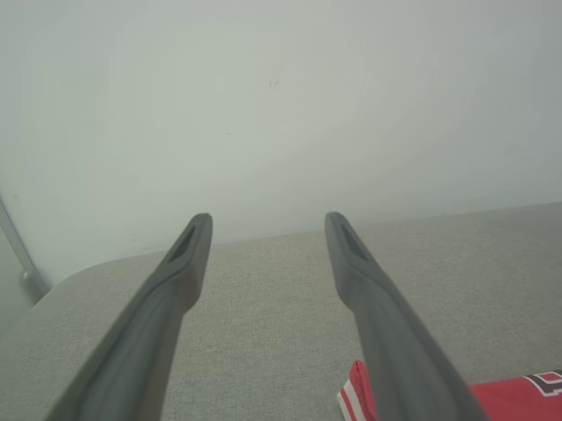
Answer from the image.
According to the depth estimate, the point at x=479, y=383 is 23.5 centimeters from the camera.
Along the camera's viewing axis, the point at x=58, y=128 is 59.5 centimeters out.
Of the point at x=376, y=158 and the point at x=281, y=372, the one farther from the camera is the point at x=376, y=158.
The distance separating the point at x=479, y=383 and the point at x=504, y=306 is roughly 10.7 centimeters.
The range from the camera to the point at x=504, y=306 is 30.2 centimeters.
